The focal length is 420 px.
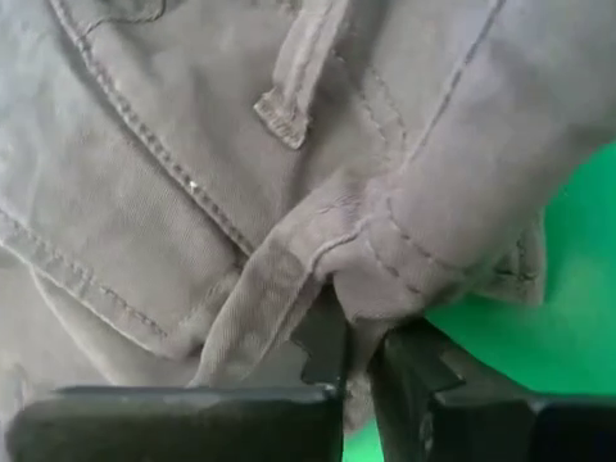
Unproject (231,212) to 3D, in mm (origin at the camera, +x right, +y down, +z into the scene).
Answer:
(-20, -5, 107)

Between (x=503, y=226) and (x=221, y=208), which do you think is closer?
(x=503, y=226)

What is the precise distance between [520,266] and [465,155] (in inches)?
1.47

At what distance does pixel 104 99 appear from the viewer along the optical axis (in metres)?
0.12

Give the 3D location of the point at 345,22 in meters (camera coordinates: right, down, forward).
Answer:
(0.008, -0.046, 0.091)

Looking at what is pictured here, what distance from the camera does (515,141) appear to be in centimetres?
6.9

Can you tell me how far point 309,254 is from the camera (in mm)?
90

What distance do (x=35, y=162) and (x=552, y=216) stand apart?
142 millimetres

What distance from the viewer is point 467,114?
2.85 inches

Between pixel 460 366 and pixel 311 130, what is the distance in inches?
2.50

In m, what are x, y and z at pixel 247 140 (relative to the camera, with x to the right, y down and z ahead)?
(-0.016, -0.023, 0.108)

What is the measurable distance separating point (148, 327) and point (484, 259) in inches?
3.58

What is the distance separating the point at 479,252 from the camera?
0.08 meters

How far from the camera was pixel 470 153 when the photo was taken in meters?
0.07

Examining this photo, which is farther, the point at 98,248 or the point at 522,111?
the point at 98,248

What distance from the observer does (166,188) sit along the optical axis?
0.371 feet

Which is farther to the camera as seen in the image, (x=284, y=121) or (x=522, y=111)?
(x=284, y=121)

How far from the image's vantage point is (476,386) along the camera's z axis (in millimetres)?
58

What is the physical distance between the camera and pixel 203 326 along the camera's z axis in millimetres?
114

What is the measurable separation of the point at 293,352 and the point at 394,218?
1.24 inches
